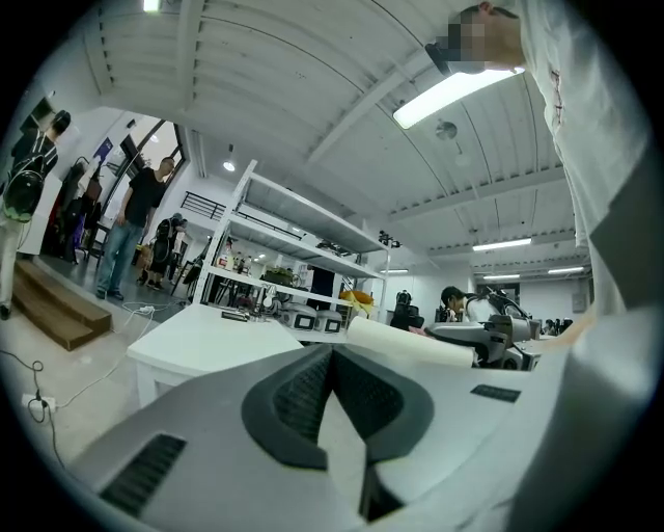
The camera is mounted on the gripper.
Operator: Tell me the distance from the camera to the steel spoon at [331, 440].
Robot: There isn't a steel spoon in this view.
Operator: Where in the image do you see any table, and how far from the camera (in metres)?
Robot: [197, 334], 0.44 meters
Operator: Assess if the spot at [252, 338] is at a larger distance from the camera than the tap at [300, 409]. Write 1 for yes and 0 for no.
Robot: I don't see the tap anywhere in the frame.
